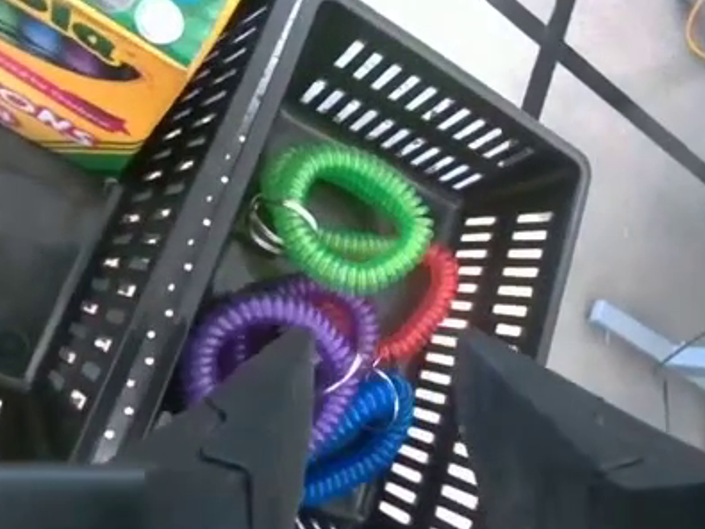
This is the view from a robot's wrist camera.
checking depth order, the spot at pixel (389, 0) or the crayon box seen at (43, 15) nearer the camera?
Answer:
The crayon box seen at (43, 15) is in front.
I'm wondering how far the crayon box seen at (43, 15) is from the spot at pixel (95, 13). Answer in millimetres. A rough figure will do.
Answer:
Roughly 13 mm in a straight line.
Judge whether the spot at pixel (497, 184) lies more than 300 mm away from the camera. Yes or no?
Answer:
No.
Compute the depth of the spot at pixel (95, 13) in camera coordinates. Answer in millimetres. A rough figure will do.
Answer:
Depth: 87 mm.
Could you tell me how far apart the spot at pixel (236, 352) and the spot at pixel (291, 138) really are (millimetres)? A rough figure will do.
Answer:
They're about 78 mm apart.
Which is farther from the spot the photo was taken from, the spot at pixel (291, 138) or the spot at pixel (236, 352)?
Answer:
My answer is the spot at pixel (291, 138).
Is the spot at pixel (136, 438) in excess of 200 mm from the lens? Yes or no?
Answer:
No.
